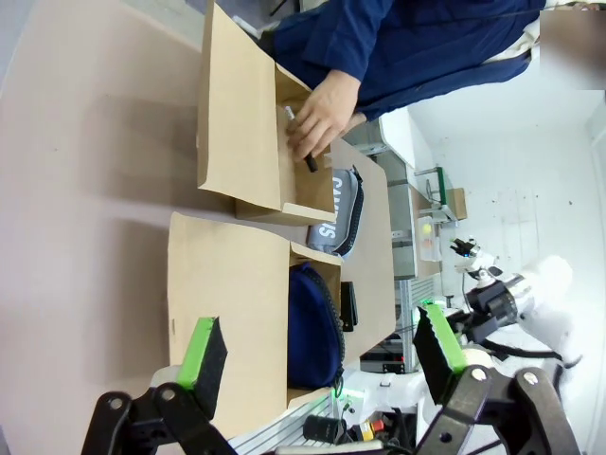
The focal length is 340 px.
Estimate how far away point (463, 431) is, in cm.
6.9
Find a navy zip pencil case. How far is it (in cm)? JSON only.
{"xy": [312, 328], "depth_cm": 55.4}
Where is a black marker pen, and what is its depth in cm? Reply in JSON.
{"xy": [310, 164], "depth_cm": 62.7}
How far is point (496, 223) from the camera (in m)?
3.025
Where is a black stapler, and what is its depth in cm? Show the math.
Position in the image: (348, 305)
Edge pixels: (348, 282), (348, 331)
Span in the image = 331 - 282 = 49 px
Actual span ≈ 12.0 cm
Distance from the camera = focal length × actual span / span in the image = 340 × 12.0 / 49 = 83.3 cm
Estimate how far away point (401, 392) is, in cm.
95.4
